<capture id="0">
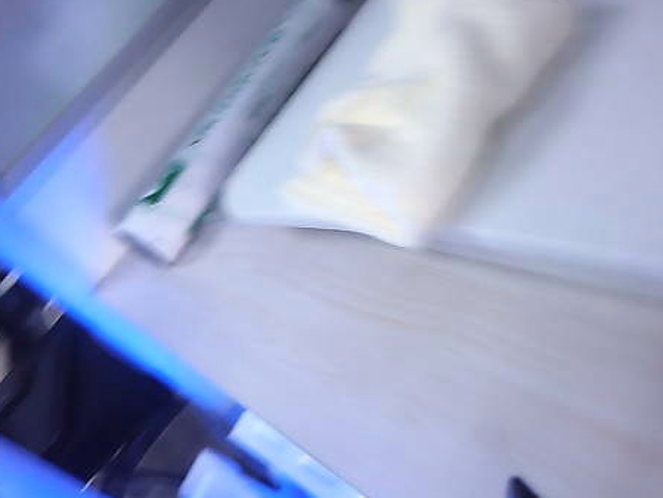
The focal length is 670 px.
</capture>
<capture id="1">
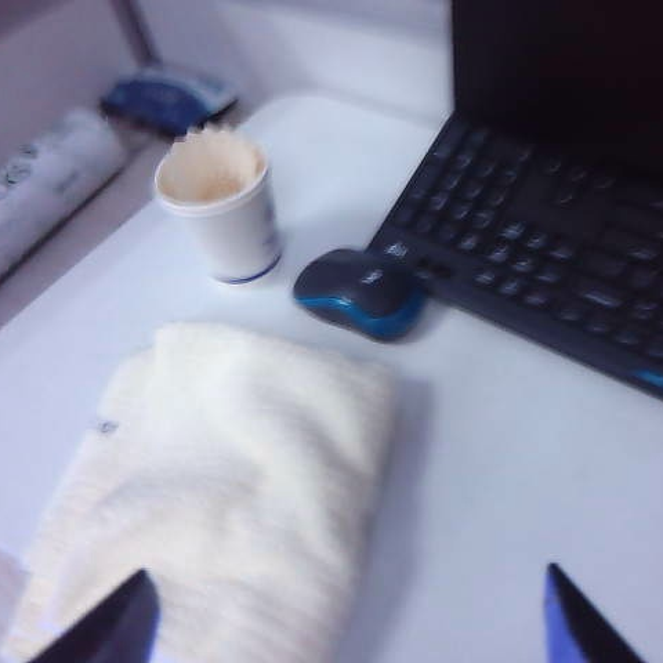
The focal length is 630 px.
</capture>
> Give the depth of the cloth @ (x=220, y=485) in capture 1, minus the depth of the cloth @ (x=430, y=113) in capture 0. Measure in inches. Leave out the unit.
-3.8
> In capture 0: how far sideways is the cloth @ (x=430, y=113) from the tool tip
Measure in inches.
2.8 to the right
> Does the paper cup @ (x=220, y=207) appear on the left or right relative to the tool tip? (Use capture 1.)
left
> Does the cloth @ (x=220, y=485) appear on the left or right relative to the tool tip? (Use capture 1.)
left
